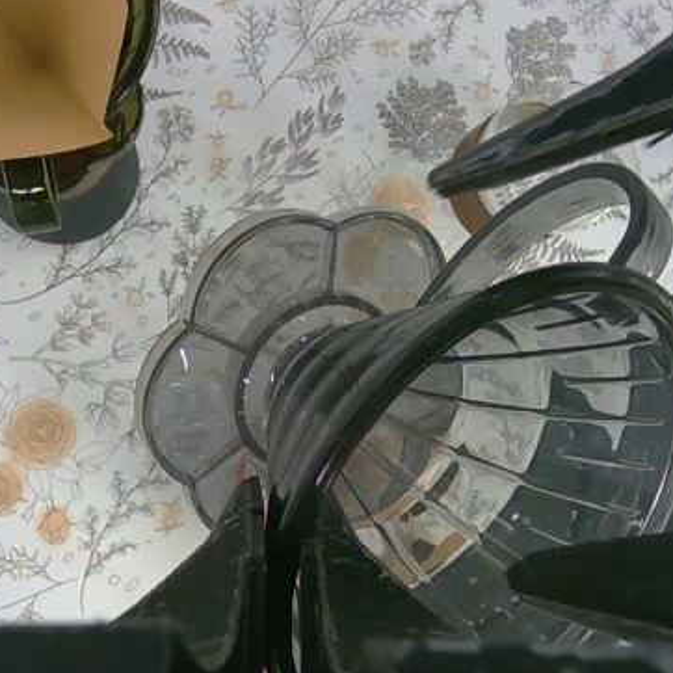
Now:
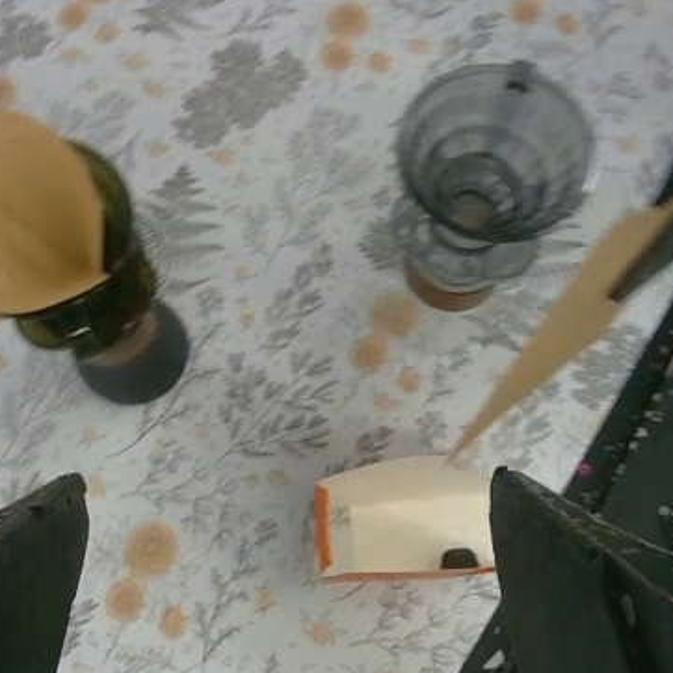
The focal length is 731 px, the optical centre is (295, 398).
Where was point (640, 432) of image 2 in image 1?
hidden
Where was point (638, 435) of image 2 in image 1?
hidden
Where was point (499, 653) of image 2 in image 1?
hidden
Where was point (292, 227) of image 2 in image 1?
[303, 55]
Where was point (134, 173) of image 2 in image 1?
out of view
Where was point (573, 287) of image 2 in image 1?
moved
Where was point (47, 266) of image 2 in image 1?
out of view
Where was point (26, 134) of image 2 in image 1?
out of view
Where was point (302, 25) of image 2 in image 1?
out of view
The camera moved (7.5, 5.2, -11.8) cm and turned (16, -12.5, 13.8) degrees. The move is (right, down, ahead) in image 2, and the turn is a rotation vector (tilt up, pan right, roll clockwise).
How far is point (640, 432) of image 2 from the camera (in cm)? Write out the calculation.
Match in image 1: hidden, so can't triangulate
Estimated depth: about 54.7 cm
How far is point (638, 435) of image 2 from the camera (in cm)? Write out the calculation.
Match in image 1: hidden, so can't triangulate
Estimated depth: about 54.6 cm
